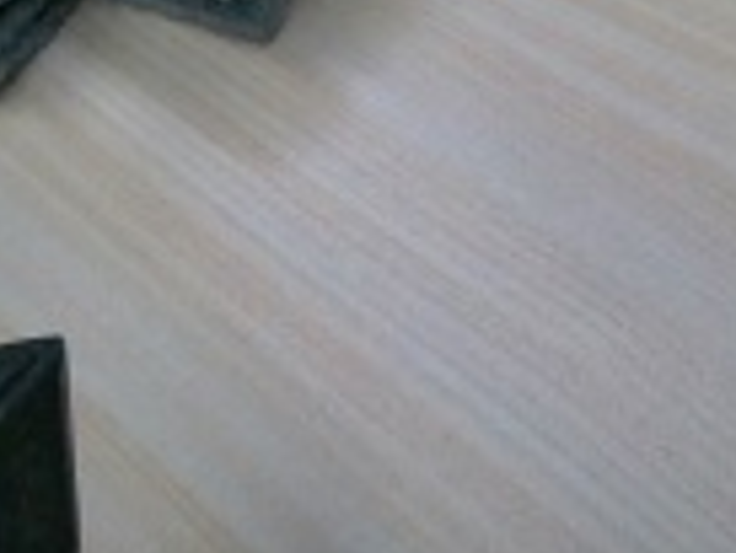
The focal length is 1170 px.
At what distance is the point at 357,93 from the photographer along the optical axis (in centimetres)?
17.7

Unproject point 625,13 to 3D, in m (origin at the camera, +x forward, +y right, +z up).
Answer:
(0.178, 0.040, 0.040)

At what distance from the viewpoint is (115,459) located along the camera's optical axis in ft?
0.50

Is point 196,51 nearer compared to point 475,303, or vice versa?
point 475,303

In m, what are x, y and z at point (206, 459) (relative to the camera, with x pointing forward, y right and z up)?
(0.151, -0.020, -0.024)

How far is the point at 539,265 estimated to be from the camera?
0.518ft

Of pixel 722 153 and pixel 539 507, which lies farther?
pixel 722 153

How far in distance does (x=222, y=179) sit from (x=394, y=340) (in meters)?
0.04

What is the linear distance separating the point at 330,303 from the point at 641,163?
4.8 cm

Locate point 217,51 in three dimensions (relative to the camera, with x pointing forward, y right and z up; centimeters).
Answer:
(18.6, -2.3, 3.5)

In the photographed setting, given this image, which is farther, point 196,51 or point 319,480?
point 196,51

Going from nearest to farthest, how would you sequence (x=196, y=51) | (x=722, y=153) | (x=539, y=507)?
(x=539, y=507)
(x=722, y=153)
(x=196, y=51)

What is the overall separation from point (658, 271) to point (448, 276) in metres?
0.03

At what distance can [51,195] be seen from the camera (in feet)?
0.58

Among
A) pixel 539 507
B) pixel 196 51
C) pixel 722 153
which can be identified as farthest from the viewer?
pixel 196 51

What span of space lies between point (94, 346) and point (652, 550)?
0.08m

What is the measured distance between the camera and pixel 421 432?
0.15 meters

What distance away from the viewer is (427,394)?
151 mm

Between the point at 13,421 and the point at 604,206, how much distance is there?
9.9cm

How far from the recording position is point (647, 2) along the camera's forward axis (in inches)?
7.02

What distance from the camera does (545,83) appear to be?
0.17 metres

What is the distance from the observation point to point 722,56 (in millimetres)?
171

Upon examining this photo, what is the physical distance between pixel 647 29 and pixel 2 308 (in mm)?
103
